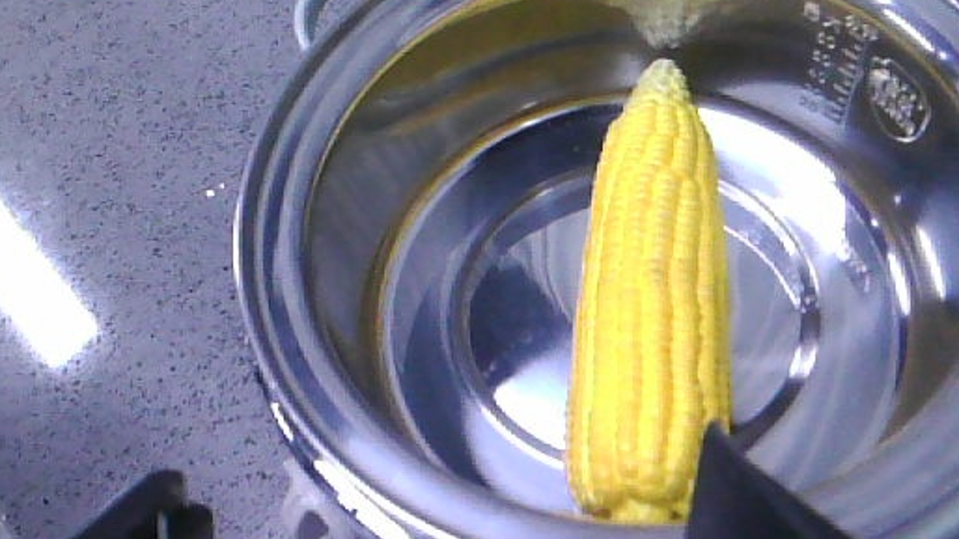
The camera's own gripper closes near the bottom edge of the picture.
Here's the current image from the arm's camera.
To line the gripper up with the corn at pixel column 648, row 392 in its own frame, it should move 2.4 in right and 2.2 in down.
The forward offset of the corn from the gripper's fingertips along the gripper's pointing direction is 5.7 in.
